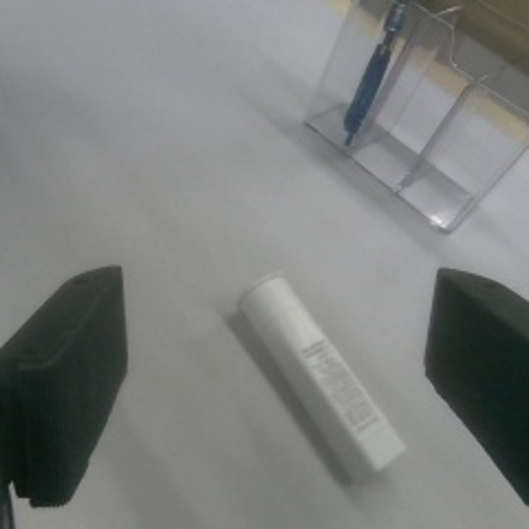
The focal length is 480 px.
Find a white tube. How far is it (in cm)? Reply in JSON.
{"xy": [325, 375], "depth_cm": 19.0}
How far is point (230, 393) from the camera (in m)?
0.199
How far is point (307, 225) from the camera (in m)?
0.274
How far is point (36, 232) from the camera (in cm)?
22.3
